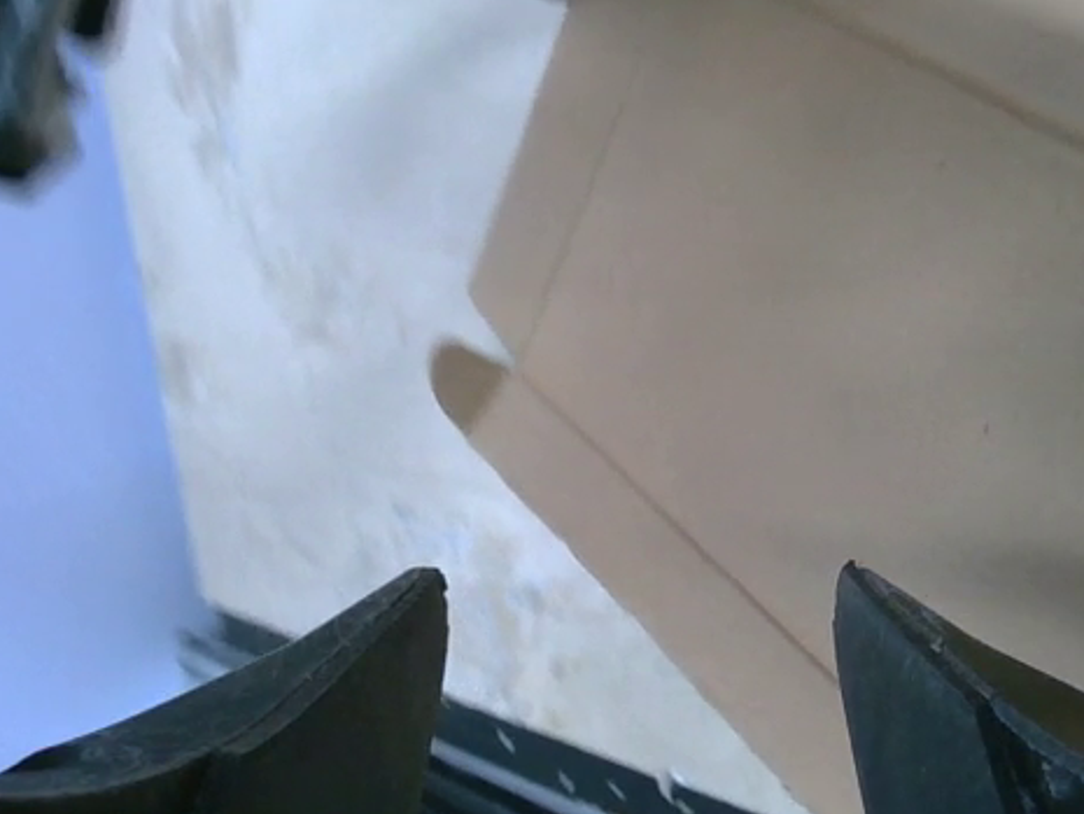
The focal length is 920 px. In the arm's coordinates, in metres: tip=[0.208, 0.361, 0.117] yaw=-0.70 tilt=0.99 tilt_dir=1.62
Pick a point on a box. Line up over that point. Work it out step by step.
Box: pixel (931, 250)
Going straight down, the gripper lands at: (946, 492)
Gap right in the picture ≈ -0.007 m
Gap up in the picture ≈ 0.056 m
Picture right, in the arm's axes = (cos(yaw), sin(yaw)) = (cos(-0.70), sin(-0.70)) = (0.765, -0.644)
Picture up, in the arm's axes = (-sin(yaw), cos(yaw)) = (0.644, 0.765)
Move = gap right × picture right + gap up × picture up = -0.007 × (0.765, -0.644) + 0.056 × (0.644, 0.765) = (0.031, 0.047) m
New position = tip + move = (0.208, 0.361) + (0.031, 0.047) = (0.239, 0.408) m
Distance to move = √(0.031² + 0.047²) = 0.056 m
Lined up before the move (within 0.02 m)? 0.056 ≥ 0.02, so no
